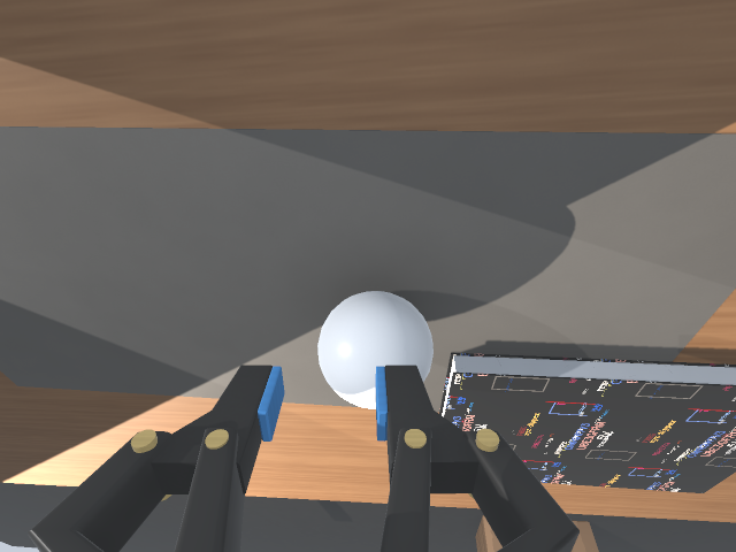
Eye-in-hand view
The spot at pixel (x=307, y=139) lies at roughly 0.144 meters from the camera.
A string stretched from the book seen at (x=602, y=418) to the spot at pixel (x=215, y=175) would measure 0.263 meters.
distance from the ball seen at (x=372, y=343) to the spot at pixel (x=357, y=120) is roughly 0.089 meters
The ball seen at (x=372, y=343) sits 0.154 meters from the camera.
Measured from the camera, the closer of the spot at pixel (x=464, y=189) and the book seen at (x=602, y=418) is the spot at pixel (x=464, y=189).
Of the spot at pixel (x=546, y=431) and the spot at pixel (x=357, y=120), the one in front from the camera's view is the spot at pixel (x=357, y=120).
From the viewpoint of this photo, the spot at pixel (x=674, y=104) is 0.127 meters away.
